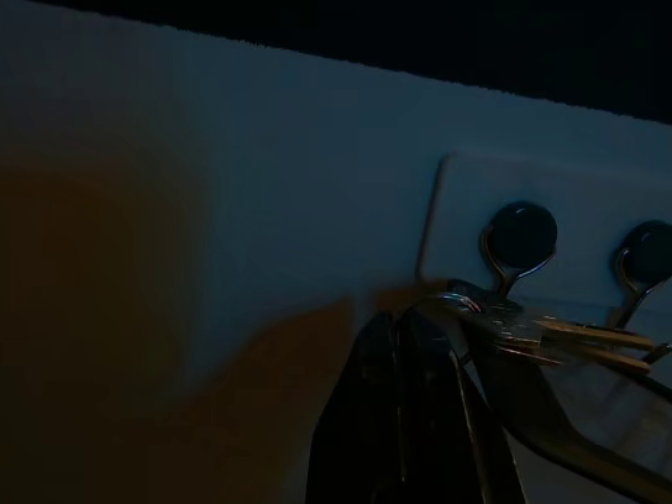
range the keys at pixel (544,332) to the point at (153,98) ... 9.8 cm
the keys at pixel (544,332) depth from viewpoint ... 11.3 cm
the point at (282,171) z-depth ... 11.0 cm
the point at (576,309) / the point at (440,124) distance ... 5.8 cm
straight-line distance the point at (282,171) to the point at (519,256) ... 5.7 cm
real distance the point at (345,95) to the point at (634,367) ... 9.8 cm
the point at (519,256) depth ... 11.4 cm
